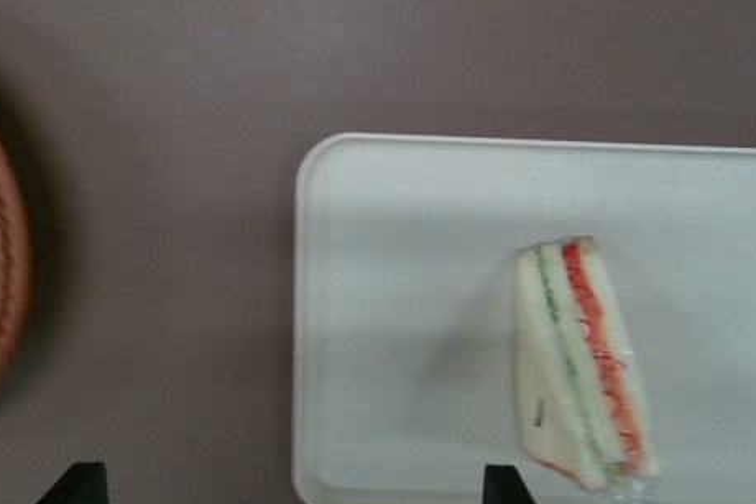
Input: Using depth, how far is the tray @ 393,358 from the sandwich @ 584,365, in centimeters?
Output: 12.6 cm.
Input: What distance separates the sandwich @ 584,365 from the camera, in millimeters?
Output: 343 mm.
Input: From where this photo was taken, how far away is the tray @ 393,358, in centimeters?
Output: 42.3 cm.
